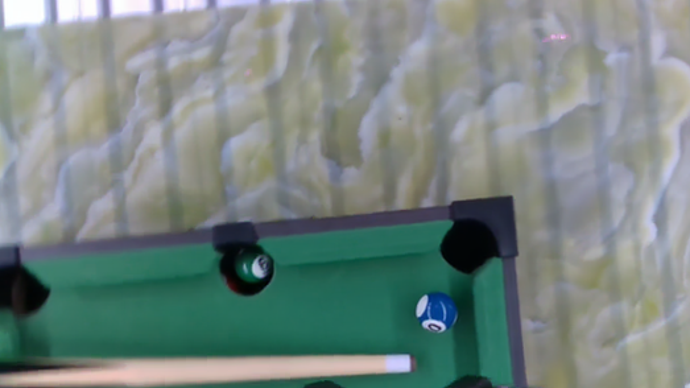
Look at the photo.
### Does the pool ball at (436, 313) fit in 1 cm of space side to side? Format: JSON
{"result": false}

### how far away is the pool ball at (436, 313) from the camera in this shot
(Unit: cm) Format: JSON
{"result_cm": 36.9}

